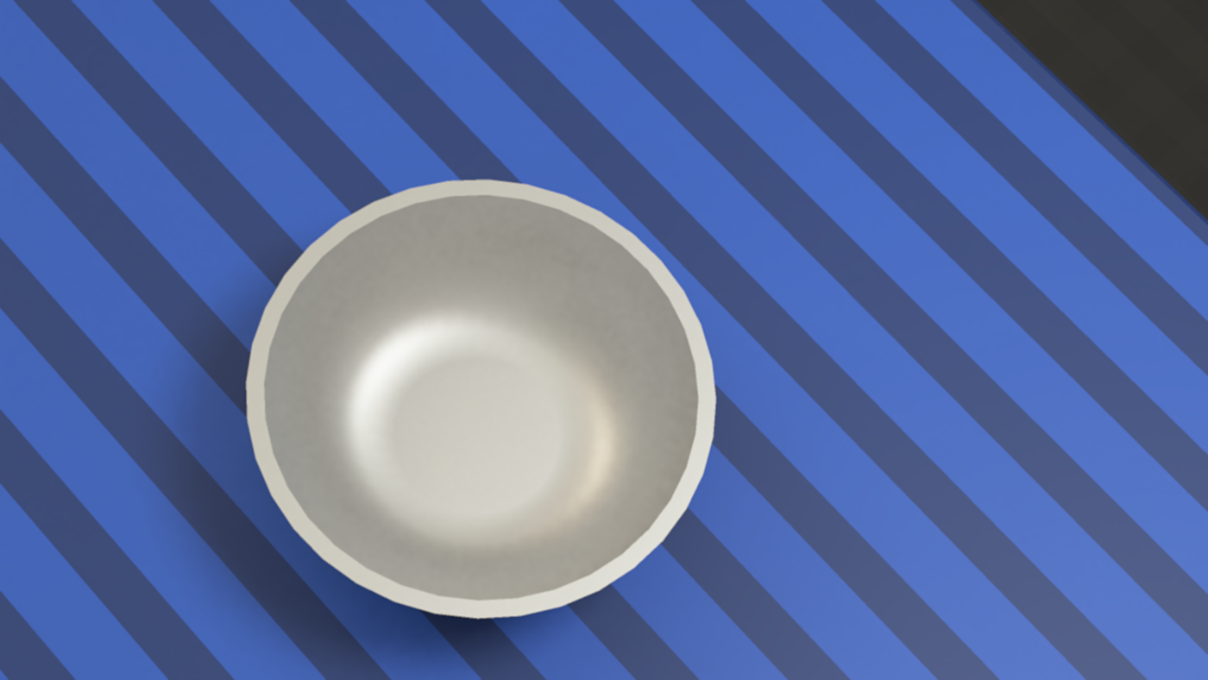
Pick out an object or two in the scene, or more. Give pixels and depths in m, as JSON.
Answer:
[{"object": "bowl", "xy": [481, 399], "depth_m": 0.430}]

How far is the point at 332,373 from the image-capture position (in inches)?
16.68

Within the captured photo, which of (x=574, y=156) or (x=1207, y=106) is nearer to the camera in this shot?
(x=574, y=156)

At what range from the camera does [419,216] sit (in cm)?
42.2

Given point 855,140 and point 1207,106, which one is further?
point 1207,106

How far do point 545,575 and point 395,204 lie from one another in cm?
7.0

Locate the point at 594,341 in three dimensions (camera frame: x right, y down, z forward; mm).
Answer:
(-2, 0, 432)

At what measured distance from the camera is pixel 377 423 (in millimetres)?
426

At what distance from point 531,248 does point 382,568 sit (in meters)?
0.07

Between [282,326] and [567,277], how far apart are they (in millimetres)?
54

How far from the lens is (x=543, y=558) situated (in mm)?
415

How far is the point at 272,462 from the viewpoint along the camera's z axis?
0.40 meters

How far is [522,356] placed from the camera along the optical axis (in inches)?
17.08

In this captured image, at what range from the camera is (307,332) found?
1.371ft

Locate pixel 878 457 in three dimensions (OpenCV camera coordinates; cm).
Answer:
(5.1, 2.2, 43.7)

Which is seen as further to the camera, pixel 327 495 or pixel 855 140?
pixel 855 140

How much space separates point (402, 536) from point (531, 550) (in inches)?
0.90

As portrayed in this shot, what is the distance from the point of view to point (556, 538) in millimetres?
419
